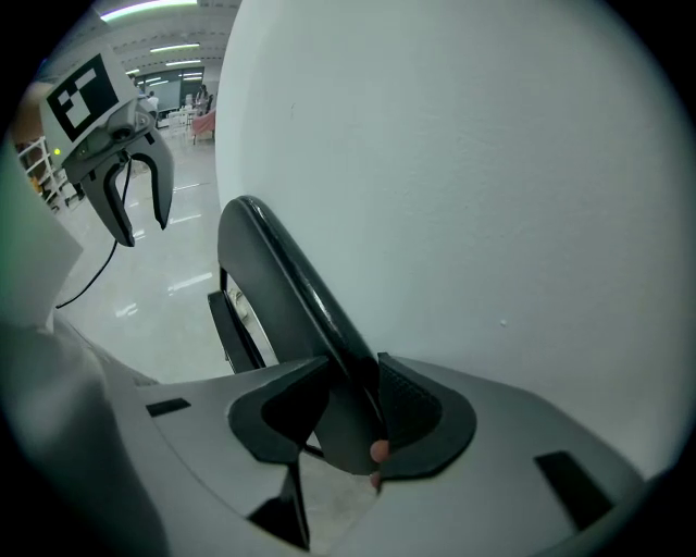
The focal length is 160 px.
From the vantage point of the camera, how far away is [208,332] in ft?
2.51

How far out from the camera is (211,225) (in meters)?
1.21

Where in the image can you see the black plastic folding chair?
(271, 260)

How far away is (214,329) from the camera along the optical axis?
79.2 centimetres

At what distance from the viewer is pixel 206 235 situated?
113.2 centimetres

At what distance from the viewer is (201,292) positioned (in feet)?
2.88

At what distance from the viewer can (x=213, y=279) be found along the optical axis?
0.96 m
